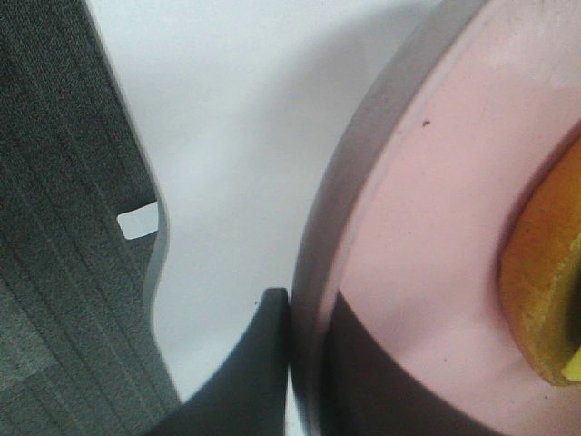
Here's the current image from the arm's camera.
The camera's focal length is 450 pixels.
Q1. how far away is the round pink plate @ x=427, y=209 from point x=30, y=134
Measure in inches. A rough figure will do. Number only. Answer "absent" if you can't see it.
A1. 33

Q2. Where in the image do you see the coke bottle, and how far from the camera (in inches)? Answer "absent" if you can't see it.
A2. absent

Q3. which one closer to camera, point x=343, y=191 or point x=511, y=422?
A3. point x=343, y=191

Q4. Give me the depth of point x=389, y=28. Measure in inches. A rough figure will do. Number only.
A4. 8

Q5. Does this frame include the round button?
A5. No

